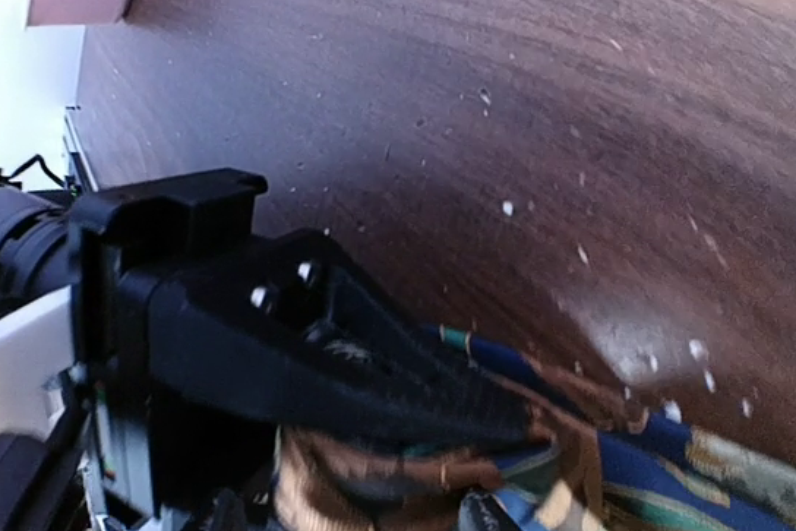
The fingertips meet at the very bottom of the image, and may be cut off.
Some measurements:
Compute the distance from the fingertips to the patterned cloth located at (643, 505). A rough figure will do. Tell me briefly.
Estimated at 7 centimeters.

